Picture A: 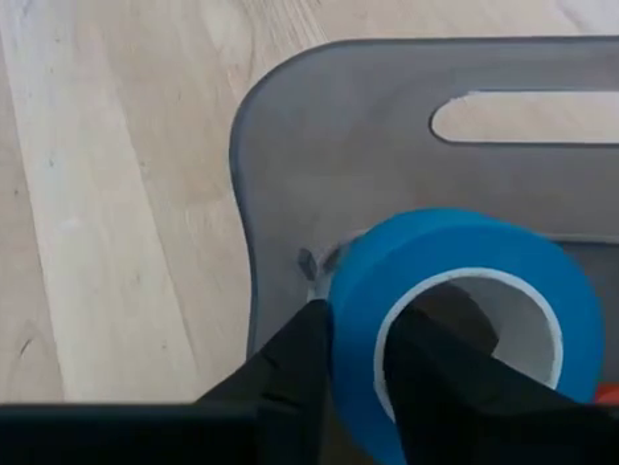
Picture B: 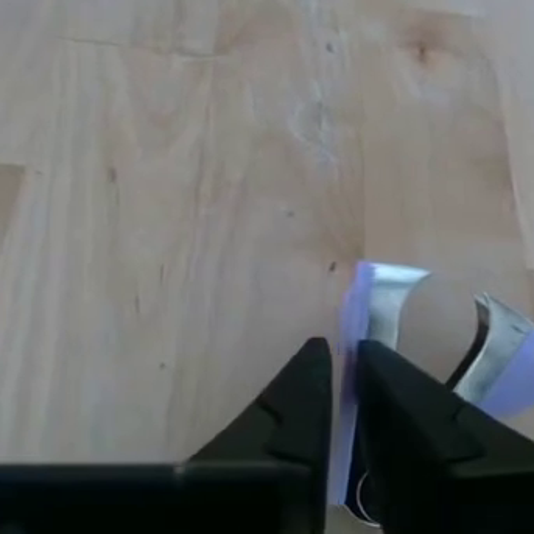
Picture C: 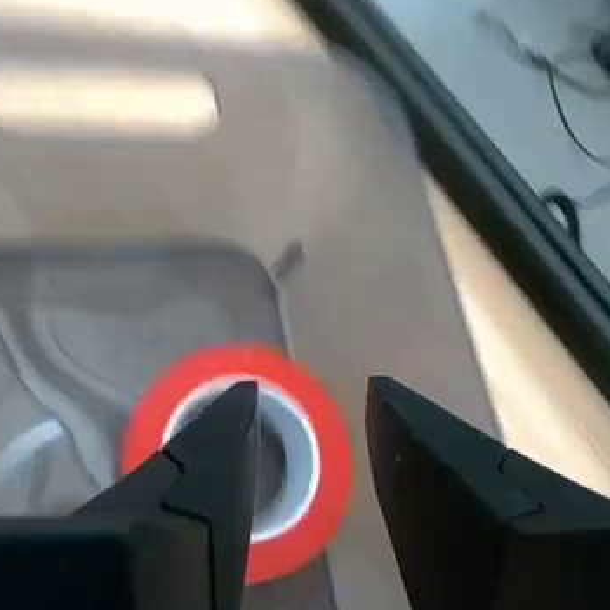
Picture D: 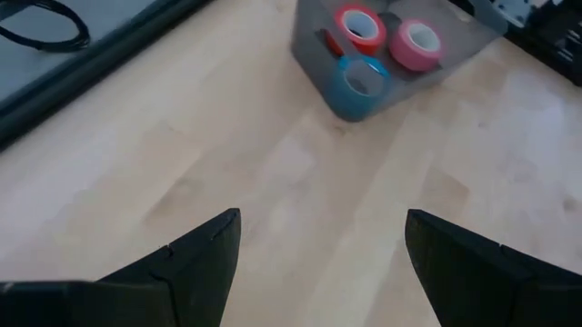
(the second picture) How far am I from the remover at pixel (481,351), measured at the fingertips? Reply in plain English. 0.043 metres, roughly.
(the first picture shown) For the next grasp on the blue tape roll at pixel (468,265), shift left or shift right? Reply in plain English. I'd say right.
